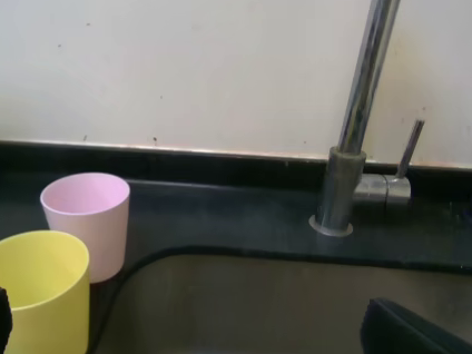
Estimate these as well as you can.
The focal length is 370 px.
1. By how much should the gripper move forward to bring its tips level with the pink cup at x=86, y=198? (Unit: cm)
Approximately 21.9 centimetres
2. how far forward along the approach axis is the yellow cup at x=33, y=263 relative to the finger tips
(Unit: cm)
Approximately 12.8 centimetres
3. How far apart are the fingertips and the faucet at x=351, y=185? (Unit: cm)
Approximately 32.7 centimetres
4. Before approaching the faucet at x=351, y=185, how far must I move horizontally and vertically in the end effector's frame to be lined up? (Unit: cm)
Right by 16.3 centimetres, down by 10.4 centimetres
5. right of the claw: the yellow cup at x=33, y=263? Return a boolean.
False
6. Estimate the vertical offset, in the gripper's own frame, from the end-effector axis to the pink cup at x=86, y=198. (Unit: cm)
Down by 9.7 centimetres
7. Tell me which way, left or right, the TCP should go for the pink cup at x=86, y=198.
Left
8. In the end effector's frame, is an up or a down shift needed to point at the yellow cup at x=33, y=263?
Down
